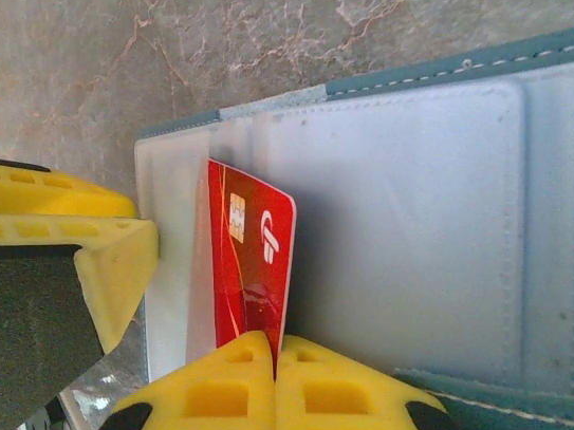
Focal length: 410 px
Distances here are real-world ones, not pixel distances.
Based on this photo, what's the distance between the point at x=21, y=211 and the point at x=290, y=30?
111 millimeters

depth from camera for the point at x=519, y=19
64 millimeters

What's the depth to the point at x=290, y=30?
98 millimeters

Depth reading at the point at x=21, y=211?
141 millimeters

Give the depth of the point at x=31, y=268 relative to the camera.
97 millimeters

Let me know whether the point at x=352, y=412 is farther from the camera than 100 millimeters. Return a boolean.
false

